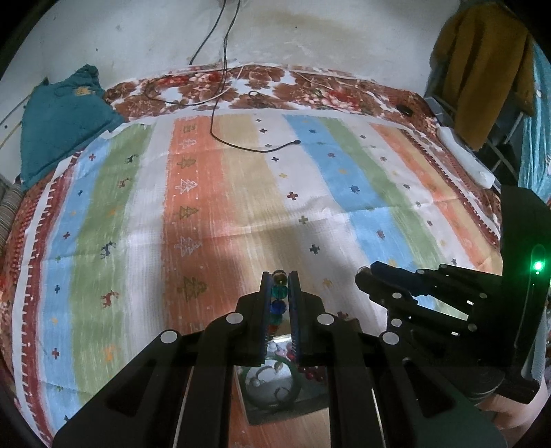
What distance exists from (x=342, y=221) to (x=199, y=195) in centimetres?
26.1

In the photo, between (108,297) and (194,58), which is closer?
(108,297)

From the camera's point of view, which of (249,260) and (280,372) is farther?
(249,260)

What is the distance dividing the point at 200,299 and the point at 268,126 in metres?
0.461

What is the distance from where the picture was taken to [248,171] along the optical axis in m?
0.413

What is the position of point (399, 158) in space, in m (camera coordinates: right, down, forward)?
(0.383, -0.222, 0.572)

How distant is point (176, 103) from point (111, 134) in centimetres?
23.6

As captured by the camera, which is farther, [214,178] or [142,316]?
[214,178]

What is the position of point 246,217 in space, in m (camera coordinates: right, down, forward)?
(-0.054, -0.017, 0.348)

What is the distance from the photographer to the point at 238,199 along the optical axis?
1.205 ft

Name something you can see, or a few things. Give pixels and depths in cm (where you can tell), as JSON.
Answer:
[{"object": "striped bedspread", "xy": [241, 193], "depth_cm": 37.7}, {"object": "green ring tray", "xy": [272, 386]}]

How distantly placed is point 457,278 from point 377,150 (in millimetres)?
544

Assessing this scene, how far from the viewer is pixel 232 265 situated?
0.974ft

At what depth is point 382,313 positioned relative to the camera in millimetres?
278

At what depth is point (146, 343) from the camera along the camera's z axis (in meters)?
0.202

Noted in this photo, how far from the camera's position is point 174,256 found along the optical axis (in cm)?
28.3

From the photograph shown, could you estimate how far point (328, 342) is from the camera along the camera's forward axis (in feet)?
0.228

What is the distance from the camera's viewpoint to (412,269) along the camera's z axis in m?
0.340
